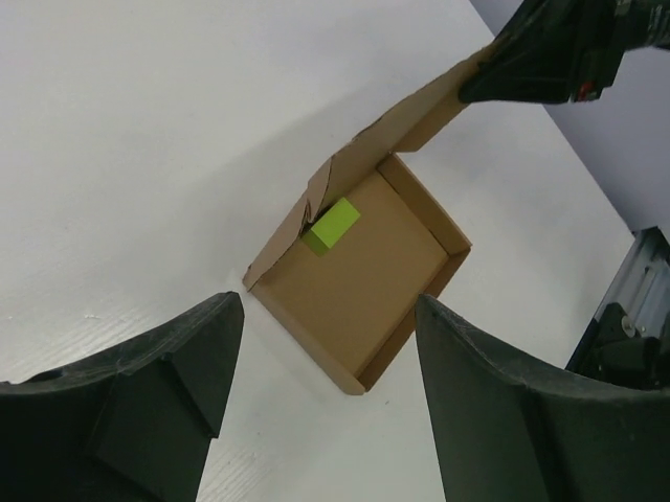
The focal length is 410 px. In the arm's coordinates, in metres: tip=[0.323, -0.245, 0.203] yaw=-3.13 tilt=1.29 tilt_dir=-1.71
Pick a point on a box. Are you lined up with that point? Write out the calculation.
Box: at (345, 300)
Where the gripper would land if lowered straight down: (219, 356)
Offset right in the picture ≈ 0.109 m
Offset up in the picture ≈ 0.057 m
Picture right, in the arm's axes = (cos(yaw), sin(yaw)) = (cos(-3.13), sin(-3.13)) = (-1.000, -0.012)
Picture up, in the arm's axes = (-sin(yaw), cos(yaw)) = (0.012, -1.000)
Move = offset right × picture right + offset up × picture up = 0.109 × (-1.000, -0.012) + 0.057 × (0.012, -1.000) = (-0.108, -0.058) m
Target = tip + move = (0.323, -0.245) + (-0.108, -0.058) = (0.215, -0.303) m
Length of the move = √((-0.108)² + (-0.058)²) = 0.123 m
Lined up (within 0.02 m)? 0.123 ≥ 0.02, so no
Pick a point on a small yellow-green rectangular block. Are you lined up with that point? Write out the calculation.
Small yellow-green rectangular block: at (329, 229)
Where the gripper would land if lowered straight down: (219, 356)
Offset right in the picture ≈ 0.078 m
Offset up in the picture ≈ 0.111 m
Picture right, in the arm's axes = (cos(yaw), sin(yaw)) = (cos(-3.13), sin(-3.13)) = (-1.000, -0.012)
Picture up, in the arm's axes = (-sin(yaw), cos(yaw)) = (0.012, -1.000)
Move = offset right × picture right + offset up × picture up = 0.078 × (-1.000, -0.012) + 0.111 × (0.012, -1.000) = (-0.077, -0.112) m
Target = tip + move = (0.323, -0.245) + (-0.077, -0.112) = (0.246, -0.357) m
Length of the move = √((-0.077)² + (-0.112)²) = 0.136 m
Lined up (within 0.02 m)? 0.136 ≥ 0.02, so no
